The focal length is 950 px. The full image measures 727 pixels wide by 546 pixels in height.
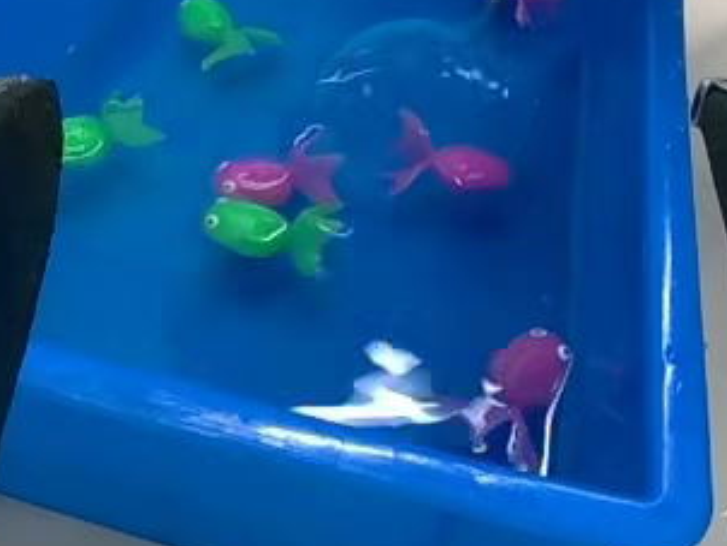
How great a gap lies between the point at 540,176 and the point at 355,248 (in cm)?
6.3

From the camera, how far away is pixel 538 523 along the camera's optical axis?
160mm

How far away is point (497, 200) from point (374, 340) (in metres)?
0.061

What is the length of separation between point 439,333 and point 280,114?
0.297 feet

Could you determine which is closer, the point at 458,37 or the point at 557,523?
the point at 557,523

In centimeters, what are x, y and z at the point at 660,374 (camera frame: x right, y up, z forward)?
(5.3, -1.8, 17.5)

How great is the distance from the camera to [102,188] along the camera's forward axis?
0.875 feet

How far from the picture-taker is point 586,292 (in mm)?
235

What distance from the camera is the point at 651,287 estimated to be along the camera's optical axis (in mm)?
190

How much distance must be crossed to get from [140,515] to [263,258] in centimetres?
7.6

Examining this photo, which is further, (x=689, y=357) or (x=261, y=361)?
(x=261, y=361)

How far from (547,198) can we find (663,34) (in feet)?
0.206

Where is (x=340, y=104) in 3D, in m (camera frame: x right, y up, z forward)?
(-0.008, 0.053, 0.293)

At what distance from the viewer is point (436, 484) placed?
0.523 feet

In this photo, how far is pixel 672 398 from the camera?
0.564 feet

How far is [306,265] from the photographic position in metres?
0.250

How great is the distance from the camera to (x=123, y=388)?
6.39 inches

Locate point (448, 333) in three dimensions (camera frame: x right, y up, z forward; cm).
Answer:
(2.1, -1.5, 24.5)

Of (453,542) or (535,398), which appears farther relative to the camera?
(535,398)

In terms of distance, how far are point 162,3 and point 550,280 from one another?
0.570 feet

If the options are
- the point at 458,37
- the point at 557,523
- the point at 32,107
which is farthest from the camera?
the point at 458,37

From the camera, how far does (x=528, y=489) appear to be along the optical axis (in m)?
0.161

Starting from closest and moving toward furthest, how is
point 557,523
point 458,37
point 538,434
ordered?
1. point 557,523
2. point 538,434
3. point 458,37
